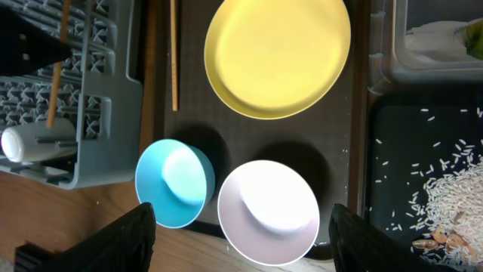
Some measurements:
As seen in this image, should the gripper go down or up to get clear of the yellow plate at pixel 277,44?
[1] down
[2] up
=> [1] down
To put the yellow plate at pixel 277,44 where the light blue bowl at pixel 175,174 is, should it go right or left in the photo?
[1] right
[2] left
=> [2] left
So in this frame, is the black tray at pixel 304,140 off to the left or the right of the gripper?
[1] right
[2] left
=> [1] right
